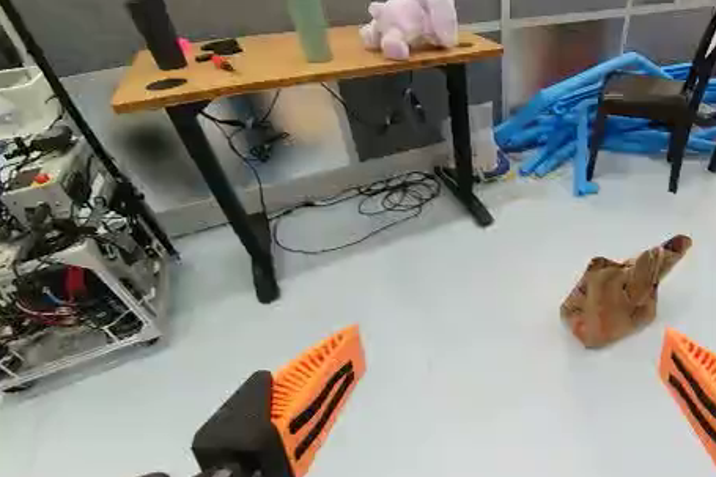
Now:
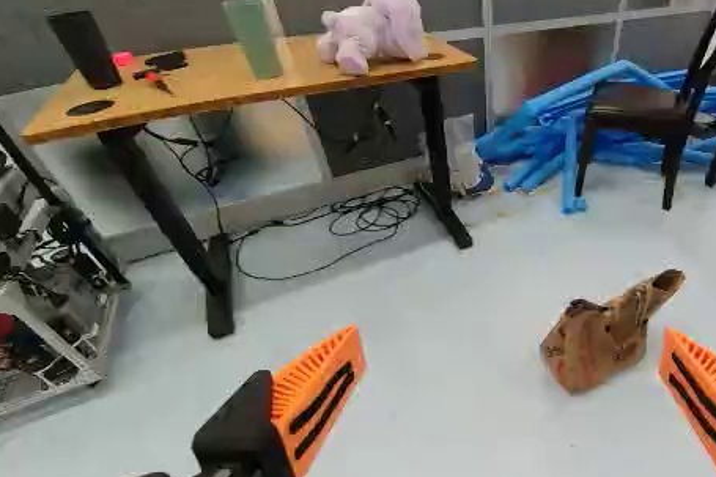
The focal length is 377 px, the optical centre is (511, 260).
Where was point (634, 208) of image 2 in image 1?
[642, 191]
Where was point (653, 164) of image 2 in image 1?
[660, 152]
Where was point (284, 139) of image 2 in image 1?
[316, 123]
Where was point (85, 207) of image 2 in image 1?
[138, 183]
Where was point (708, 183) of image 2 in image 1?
[712, 169]
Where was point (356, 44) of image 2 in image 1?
[399, 32]
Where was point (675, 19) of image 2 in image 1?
[681, 15]
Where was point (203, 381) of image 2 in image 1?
[256, 338]
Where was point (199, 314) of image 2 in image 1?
[246, 281]
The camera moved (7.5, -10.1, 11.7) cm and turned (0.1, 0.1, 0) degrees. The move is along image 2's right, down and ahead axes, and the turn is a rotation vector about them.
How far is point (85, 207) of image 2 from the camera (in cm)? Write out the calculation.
Match in image 1: (138, 183)
Lens distortion: too large to triangulate
Estimated depth ≈ 131.4 cm
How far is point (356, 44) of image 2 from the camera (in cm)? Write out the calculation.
Match in image 1: (399, 32)
Lens distortion: small
With the camera's turn undone = (399, 32) rotated by (-0.1, -0.1, 0) degrees = (398, 33)
Disparity in x = 398 - 356 = 42 px
Pixels from centre = 398 - 511 = -113 px
Depth = (focal length * move right - pixels from centre * move ahead) / disparity = (377 * 7.5 - (-113) * 11.7) / 42 = (2827.5 - (-1322.1)) / 42 = 4149.6 / 42 = 98.8 cm
